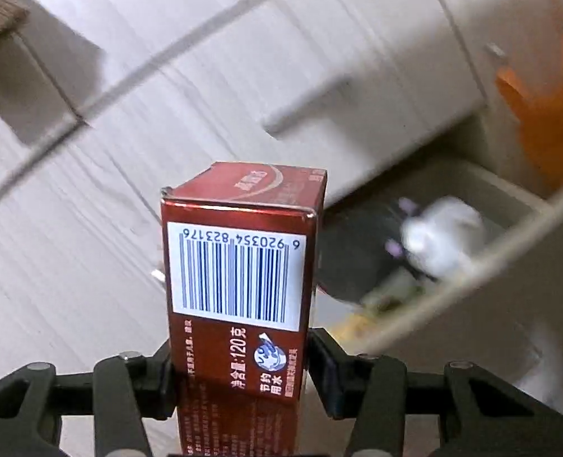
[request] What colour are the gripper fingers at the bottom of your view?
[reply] The gripper fingers are black.
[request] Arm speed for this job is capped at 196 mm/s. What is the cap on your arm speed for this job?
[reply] 196 mm/s
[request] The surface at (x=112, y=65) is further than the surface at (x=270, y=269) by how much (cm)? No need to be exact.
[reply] 23
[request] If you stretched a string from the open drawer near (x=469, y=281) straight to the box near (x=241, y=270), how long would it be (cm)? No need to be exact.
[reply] 21
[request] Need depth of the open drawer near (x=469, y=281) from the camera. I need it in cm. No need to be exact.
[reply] 25
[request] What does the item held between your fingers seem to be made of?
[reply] Printed cardboard
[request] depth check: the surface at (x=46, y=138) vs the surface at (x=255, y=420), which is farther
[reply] surface at (x=46, y=138)
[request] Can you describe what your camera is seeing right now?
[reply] A black gripper holds a small dark red carton with a barcode label, in front of pale wood-grain cabinet fronts and an open drawer with a few blurry items inside.
